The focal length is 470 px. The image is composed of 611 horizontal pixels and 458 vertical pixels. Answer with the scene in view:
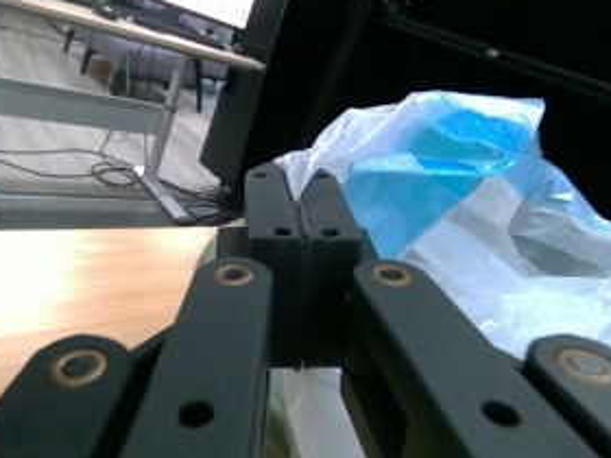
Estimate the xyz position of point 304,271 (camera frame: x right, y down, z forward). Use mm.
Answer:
(0, 8, 87)

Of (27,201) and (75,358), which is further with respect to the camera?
(27,201)

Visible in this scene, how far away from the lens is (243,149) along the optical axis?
6.479 ft

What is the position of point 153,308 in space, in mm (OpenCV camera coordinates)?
(-155, 81, 471)

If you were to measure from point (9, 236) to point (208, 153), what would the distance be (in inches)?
75.31

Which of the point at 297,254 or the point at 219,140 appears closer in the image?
the point at 297,254

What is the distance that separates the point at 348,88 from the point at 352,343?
5.473ft

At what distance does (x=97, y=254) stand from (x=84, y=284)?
61mm

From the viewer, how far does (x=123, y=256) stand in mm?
530

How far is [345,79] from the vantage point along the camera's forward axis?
5.394ft

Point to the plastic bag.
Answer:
(496, 219)

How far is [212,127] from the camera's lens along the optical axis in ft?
7.613

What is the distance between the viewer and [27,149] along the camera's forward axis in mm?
2027

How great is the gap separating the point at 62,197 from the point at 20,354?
64.69 inches

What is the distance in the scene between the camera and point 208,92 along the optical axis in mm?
4279

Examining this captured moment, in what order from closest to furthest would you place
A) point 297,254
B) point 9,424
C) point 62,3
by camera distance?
point 9,424
point 297,254
point 62,3

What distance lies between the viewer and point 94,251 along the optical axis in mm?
514

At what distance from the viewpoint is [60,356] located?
0.057 meters
